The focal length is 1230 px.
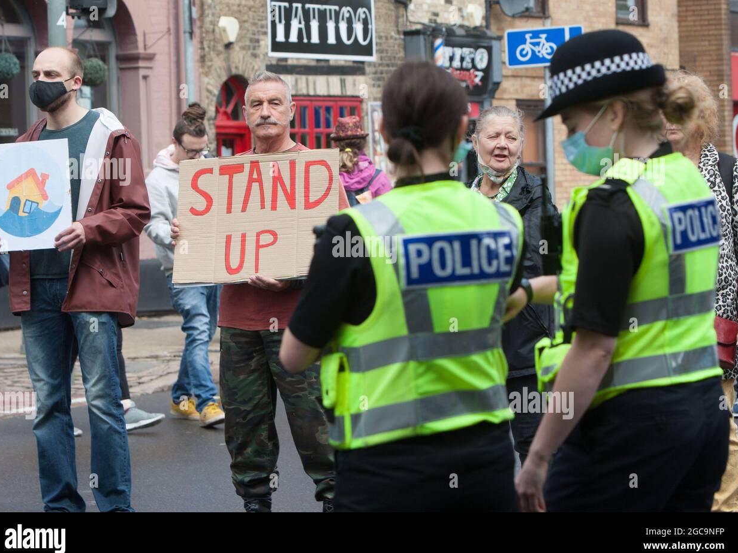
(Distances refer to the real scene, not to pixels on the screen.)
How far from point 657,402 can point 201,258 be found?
2.76 metres

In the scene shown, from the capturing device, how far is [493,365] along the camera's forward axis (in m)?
3.19

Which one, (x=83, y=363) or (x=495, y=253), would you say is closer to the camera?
(x=495, y=253)

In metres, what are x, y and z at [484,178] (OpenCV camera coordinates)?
(0.54, -0.46, 5.80)

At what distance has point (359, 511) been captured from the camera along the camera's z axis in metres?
3.12

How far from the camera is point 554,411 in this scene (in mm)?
3170

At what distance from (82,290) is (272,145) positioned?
1.08 meters

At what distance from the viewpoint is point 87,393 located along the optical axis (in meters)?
5.62

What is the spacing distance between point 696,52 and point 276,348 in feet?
86.2

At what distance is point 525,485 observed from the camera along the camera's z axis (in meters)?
3.21

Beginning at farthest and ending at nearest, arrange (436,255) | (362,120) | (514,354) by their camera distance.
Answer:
(362,120), (514,354), (436,255)

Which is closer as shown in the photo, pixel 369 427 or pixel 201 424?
pixel 369 427

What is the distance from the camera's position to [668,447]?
313cm

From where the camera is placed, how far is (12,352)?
41.4 ft

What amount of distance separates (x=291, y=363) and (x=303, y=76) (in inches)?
674

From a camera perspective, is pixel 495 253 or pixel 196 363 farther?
pixel 196 363

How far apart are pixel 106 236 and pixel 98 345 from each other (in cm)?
50

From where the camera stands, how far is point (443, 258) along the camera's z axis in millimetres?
3046

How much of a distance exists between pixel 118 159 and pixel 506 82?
63.6ft

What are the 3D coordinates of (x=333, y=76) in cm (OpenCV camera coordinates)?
(-60, -332, 2047)

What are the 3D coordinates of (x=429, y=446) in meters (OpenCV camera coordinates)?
(0.15, 0.42, 3.07)

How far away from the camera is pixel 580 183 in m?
25.0

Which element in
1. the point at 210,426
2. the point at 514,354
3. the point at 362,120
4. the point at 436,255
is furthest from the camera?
the point at 362,120
